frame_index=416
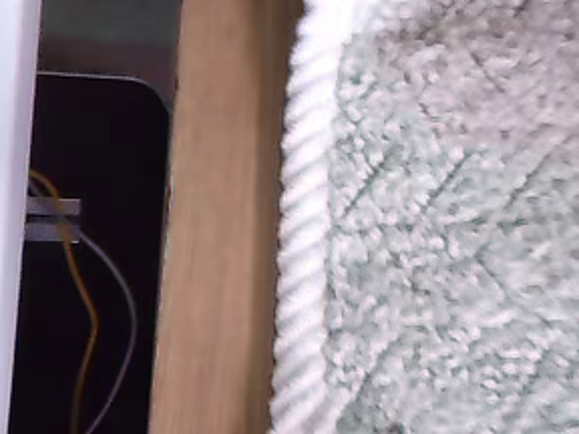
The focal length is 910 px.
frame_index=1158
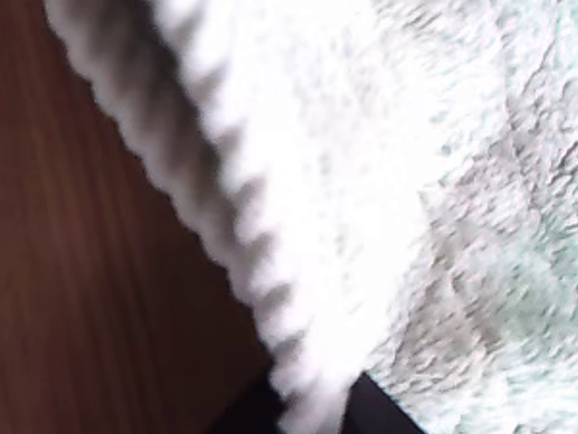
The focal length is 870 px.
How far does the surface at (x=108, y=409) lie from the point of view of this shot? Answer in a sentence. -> The camera is separated from the surface at (x=108, y=409) by 0.13 m.
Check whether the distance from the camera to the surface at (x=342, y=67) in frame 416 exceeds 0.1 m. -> yes
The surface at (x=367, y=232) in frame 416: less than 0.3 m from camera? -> yes
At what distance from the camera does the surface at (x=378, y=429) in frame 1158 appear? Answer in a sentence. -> The distance from the camera to the surface at (x=378, y=429) in frame 1158 is 0.10 m.
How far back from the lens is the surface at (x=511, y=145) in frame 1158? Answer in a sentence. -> Looking through the camera, the surface at (x=511, y=145) in frame 1158 is about 0.15 m away.
